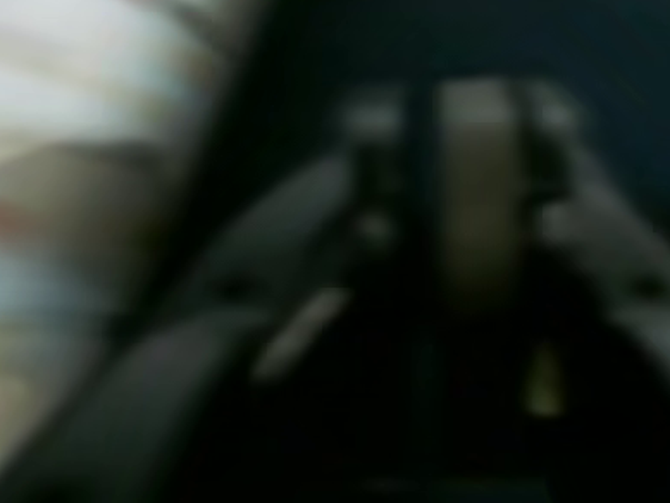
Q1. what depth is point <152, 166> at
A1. The distance from the camera to point <152, 166> is 20.2 cm.

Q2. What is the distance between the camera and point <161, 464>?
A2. In camera coordinates, point <161, 464> has a depth of 7.0 cm.

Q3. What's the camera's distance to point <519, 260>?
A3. The distance from the camera to point <519, 260> is 10.1 cm.

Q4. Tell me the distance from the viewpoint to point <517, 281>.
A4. The estimated depth of point <517, 281> from the camera is 10.1 cm.

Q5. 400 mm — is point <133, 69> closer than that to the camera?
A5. Yep

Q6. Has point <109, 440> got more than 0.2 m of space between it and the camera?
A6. Nope

